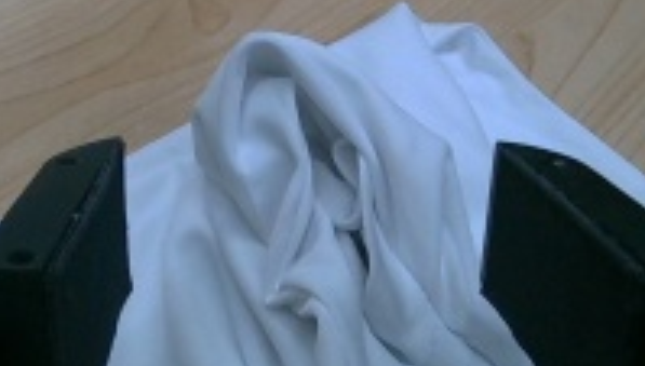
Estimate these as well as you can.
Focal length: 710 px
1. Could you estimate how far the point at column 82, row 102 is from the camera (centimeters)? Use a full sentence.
The point at column 82, row 102 sits 16.8 cm from the camera.
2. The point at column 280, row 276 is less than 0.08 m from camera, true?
no
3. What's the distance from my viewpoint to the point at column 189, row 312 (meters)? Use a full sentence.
The distance from the camera to the point at column 189, row 312 is 0.110 m.
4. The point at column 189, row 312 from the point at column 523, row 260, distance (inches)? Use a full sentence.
The distance of the point at column 189, row 312 from the point at column 523, row 260 is about 2.1 in.
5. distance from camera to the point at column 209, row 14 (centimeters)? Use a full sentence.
The point at column 209, row 14 is at a depth of 19.3 cm.
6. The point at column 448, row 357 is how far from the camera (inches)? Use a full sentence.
The point at column 448, row 357 appears at a camera distance of 4.4 in.
